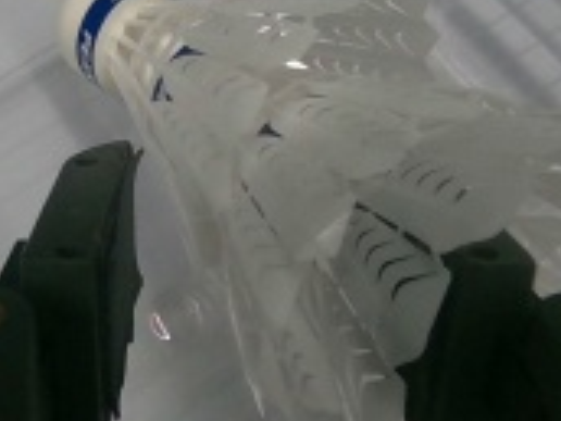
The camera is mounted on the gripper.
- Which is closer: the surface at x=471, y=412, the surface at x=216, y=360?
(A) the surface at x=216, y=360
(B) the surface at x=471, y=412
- (B)
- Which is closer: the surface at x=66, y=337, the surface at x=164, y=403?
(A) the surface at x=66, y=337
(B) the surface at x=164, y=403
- (A)
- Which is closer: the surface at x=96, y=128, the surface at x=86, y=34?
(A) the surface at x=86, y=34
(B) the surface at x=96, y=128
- (A)
